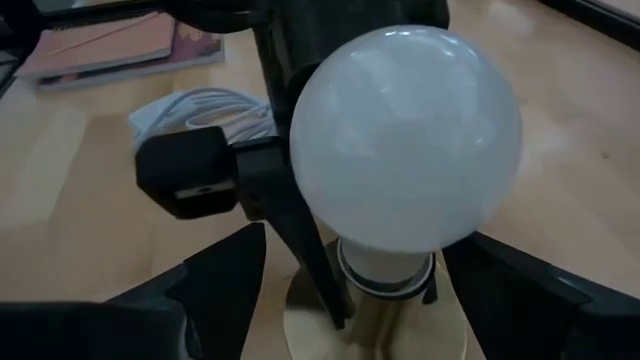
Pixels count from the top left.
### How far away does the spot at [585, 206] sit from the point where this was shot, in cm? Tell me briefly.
The camera sees the spot at [585, 206] at a depth of 22.9 centimetres.

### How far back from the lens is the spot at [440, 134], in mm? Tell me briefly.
The spot at [440, 134] sits 68 millimetres from the camera.

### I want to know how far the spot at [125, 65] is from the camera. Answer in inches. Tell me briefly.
Along the camera's viewing axis, the spot at [125, 65] is 15.3 inches out.

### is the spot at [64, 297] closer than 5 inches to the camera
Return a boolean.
false

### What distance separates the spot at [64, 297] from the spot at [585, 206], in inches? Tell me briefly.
The distance from the spot at [64, 297] to the spot at [585, 206] is 14.0 inches.

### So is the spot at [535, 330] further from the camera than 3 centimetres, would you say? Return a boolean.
true

